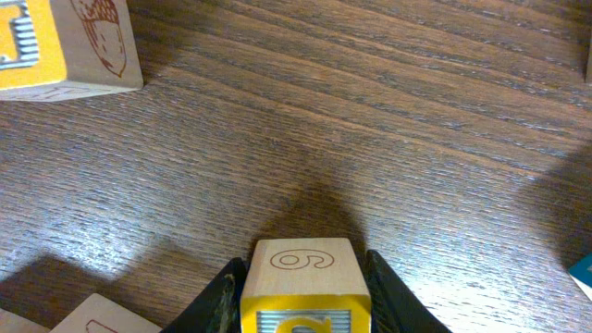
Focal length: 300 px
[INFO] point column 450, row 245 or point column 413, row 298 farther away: Point column 450, row 245.
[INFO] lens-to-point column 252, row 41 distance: 0.089 m.
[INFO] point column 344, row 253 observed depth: 0.088 m.
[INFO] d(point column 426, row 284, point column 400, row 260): 0.013 m.
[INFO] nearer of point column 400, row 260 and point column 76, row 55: Point column 76, row 55.
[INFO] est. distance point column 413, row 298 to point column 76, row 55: 0.092 m.
